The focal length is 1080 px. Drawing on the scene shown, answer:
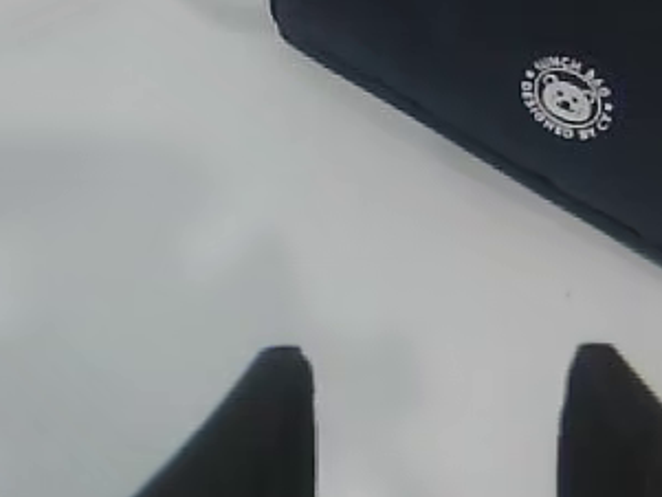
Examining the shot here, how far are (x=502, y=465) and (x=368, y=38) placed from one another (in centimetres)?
16.7

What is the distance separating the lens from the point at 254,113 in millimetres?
441

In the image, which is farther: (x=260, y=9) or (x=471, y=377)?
(x=260, y=9)

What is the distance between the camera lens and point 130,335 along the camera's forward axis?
1.286 feet

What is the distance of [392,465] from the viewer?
360 mm

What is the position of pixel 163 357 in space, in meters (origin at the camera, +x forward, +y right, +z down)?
(0.386, -0.057, 0.037)

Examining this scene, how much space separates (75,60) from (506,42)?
19.9 centimetres

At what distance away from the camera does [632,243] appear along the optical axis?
1.266ft

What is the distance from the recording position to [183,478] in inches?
3.63

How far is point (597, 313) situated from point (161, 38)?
8.61 inches

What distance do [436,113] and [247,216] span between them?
0.08m

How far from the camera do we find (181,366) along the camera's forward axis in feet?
1.26

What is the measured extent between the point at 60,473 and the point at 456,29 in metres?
0.20

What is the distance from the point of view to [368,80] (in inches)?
17.15

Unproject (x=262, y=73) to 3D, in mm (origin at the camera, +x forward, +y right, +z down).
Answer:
(451, -29, -73)

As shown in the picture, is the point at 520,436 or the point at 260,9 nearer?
the point at 520,436

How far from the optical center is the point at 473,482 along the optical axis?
1.166 ft

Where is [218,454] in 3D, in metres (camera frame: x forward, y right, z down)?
(0.095, -0.009, 0.017)

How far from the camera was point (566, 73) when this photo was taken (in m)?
0.34

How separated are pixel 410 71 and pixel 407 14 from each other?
0.03 meters

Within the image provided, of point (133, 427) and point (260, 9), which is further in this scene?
point (260, 9)
